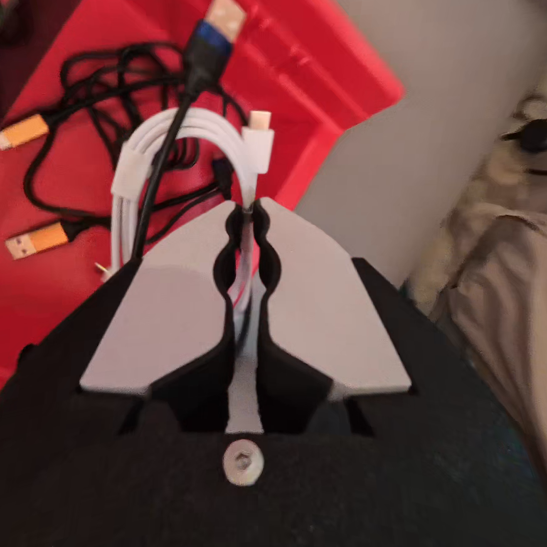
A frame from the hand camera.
Operator: Which is the closer of the two, the point at 190,388 or the blue-banded USB plug at 214,38?
Robot: point at 190,388
Operator: Depth of the point at 385,367 from the viewer? Answer in cm. Just the number.
Robot: 7
Operator: What is the distance between the camera and the point at 369,83? Answer in cm. Just the number.
Robot: 14
Operator: How far does the blue-banded USB plug at 214,38 sit from the point at 385,367? Answer in cm. Just the number.
Robot: 11
Operator: Does the point at 146,13 lie beyond 8 centimetres of the camera?
Robot: Yes
Operator: Hey, which is nearer the camera, the point at 282,114 or the point at 201,491?
Robot: point at 201,491
Operator: Q: distance between the point at 190,388 and the point at 282,114? Answer in cm. Just the number.
Robot: 18
Operator: The point at 279,141 — depth? Answer in cm. Just the number.
Robot: 21
